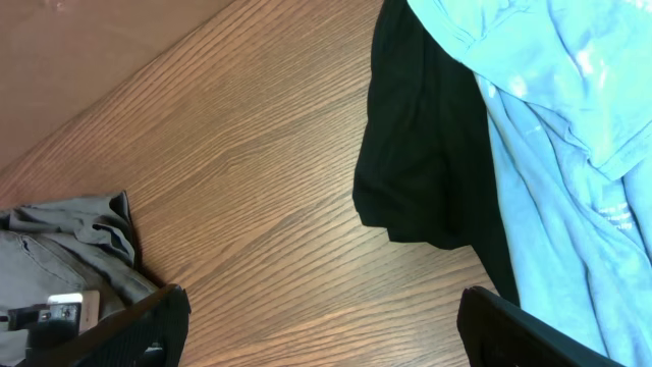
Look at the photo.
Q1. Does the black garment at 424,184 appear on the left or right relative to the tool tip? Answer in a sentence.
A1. To bring the tool in line with the black garment at 424,184, nudge it right.

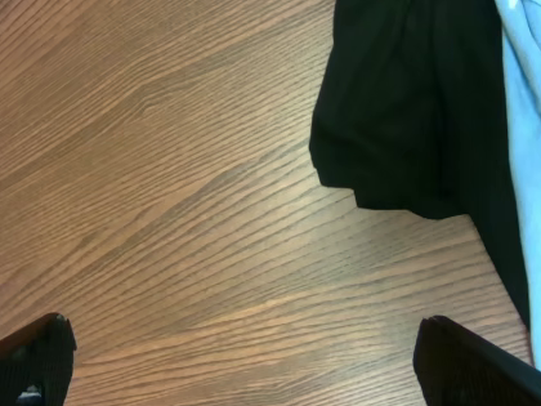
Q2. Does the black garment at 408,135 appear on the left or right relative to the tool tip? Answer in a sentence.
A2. To bring the tool in line with the black garment at 408,135, nudge it right.

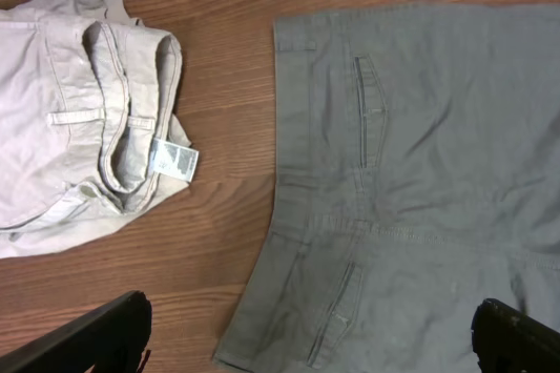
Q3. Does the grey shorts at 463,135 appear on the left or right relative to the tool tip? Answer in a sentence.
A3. To bring the tool in line with the grey shorts at 463,135, nudge it right.

